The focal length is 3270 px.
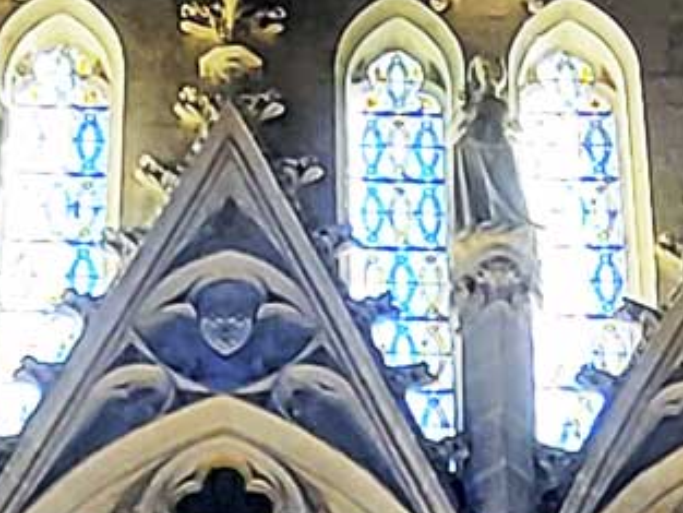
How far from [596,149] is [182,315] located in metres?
3.03

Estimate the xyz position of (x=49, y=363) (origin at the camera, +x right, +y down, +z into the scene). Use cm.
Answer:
(-156, 57, 1739)

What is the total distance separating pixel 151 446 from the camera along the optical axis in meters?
16.9

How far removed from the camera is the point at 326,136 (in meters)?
18.7

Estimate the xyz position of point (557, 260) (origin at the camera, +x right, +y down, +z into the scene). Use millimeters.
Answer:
(1211, 24, 18438)

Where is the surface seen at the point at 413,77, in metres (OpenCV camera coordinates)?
(0.42, -1.05, 19.30)

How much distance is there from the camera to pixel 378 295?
1779 cm

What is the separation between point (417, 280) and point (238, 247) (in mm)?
1235

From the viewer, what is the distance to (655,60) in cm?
1926

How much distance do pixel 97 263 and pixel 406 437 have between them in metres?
2.31

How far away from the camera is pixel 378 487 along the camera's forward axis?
1668 centimetres

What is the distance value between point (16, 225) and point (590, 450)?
3.60 metres

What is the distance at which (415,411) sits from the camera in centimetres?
1747

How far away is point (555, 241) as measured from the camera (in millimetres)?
18531

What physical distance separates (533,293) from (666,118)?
2014mm

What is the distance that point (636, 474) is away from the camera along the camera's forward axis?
664 inches

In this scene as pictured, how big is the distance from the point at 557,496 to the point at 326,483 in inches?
46.8

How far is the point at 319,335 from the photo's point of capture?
17.2 meters
